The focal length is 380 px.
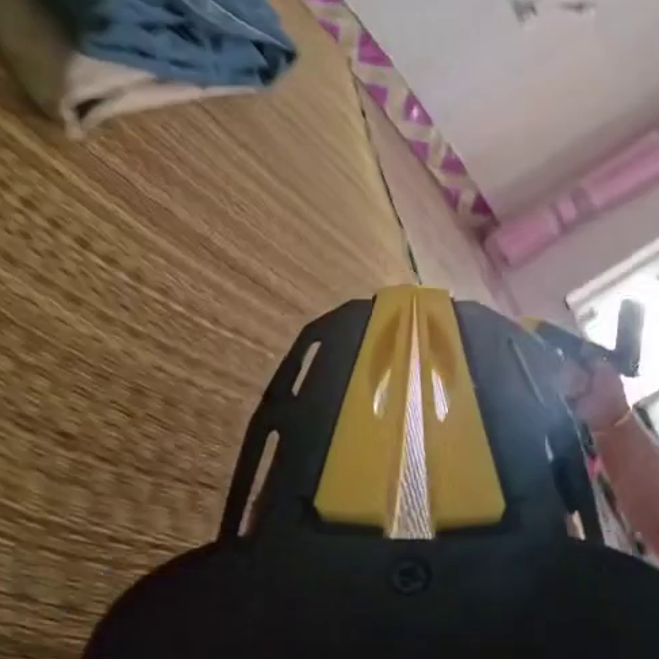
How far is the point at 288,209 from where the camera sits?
472 millimetres

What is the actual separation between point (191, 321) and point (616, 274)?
3.186 metres

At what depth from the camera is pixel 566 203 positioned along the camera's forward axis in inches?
104.46

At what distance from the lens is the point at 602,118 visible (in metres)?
2.295

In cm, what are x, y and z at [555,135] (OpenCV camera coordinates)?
(180.5, -158.5, 248.1)

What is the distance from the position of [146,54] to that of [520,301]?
3.134 meters

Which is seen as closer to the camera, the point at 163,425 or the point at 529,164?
the point at 163,425

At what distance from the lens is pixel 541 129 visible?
2.447 metres

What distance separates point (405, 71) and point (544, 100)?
3.770ft

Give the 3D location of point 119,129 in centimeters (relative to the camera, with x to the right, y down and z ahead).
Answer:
(-19.1, -16.2, 28.3)

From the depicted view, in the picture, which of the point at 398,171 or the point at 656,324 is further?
the point at 656,324

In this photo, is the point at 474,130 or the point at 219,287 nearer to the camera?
the point at 219,287

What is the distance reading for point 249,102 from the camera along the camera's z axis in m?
0.526

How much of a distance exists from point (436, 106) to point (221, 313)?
106.49 inches

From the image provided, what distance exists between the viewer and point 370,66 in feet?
6.943

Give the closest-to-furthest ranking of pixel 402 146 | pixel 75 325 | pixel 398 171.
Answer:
pixel 75 325
pixel 398 171
pixel 402 146

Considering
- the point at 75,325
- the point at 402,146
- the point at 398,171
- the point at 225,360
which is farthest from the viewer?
the point at 402,146

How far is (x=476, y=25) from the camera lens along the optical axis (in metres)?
1.851

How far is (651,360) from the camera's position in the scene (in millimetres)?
2106

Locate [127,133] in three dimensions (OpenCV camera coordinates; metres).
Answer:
(-0.186, -0.162, 0.290)

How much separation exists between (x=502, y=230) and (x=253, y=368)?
3.235 m

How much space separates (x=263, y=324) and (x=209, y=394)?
9.6 cm

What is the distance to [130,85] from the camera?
0.271m
